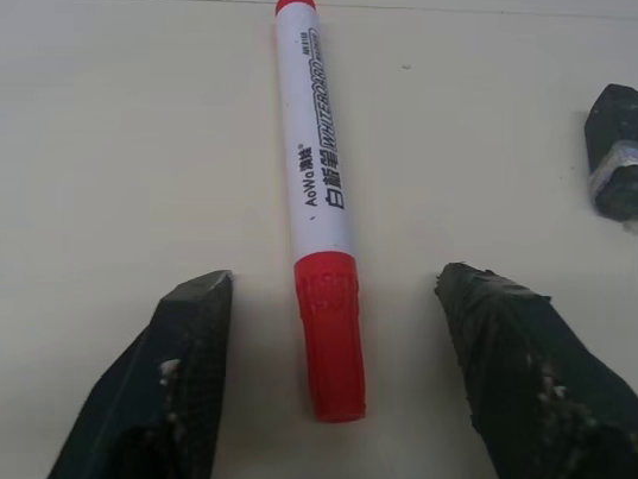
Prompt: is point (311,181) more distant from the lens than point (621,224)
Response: no

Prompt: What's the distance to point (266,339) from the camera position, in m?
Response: 0.100 m

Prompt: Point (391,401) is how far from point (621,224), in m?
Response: 0.087 m

